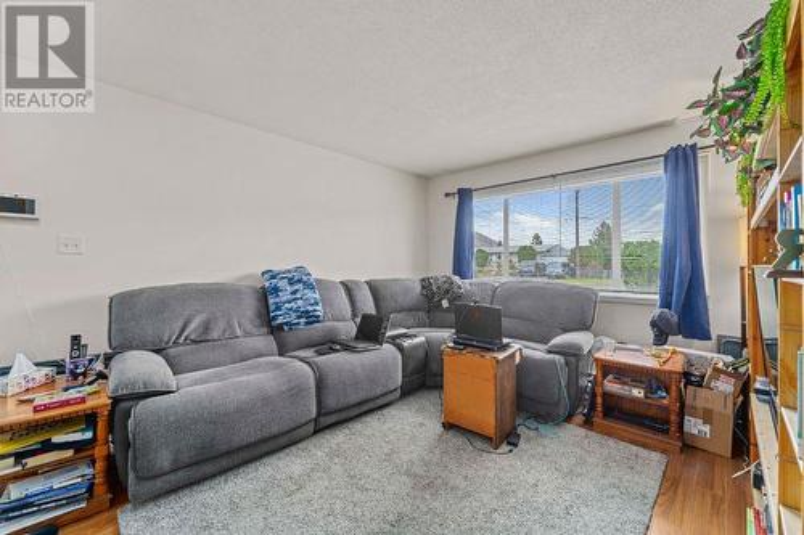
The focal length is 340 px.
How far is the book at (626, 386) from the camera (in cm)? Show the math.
Edge pixels: (603, 382), (645, 391)
Actual size ≈ 29.5 cm
Size in pixels = √((645 − 603)² + (391 − 382)²) = 43 px
Depth = focal length × actual size / size in pixels = 340 × 29.5 / 43 = 233.3 cm
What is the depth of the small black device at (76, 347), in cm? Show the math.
Edge pixels: (76, 334), (75, 358)
Actual size ≈ 14.3 cm
Size in pixels = √((76 − 75)² + (358 − 334)²) = 24 px
Depth = focal length × actual size / size in pixels = 340 × 14.3 / 24 = 202.6 cm
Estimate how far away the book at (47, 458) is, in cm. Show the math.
Edge pixels: (21, 464), (74, 451)
Actual size ≈ 24.4 cm
Size in pixels = √((74 − 21)² + (464 − 451)²) = 55 px
Depth = focal length × actual size / size in pixels = 340 × 24.4 / 55 = 150.8 cm
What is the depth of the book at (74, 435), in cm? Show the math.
Edge pixels: (50, 438), (94, 432)
Actual size ≈ 20.3 cm
Size in pixels = √((94 − 50)² + (438 − 432)²) = 44 px
Depth = focal length × actual size / size in pixels = 340 × 20.3 / 44 = 156.9 cm
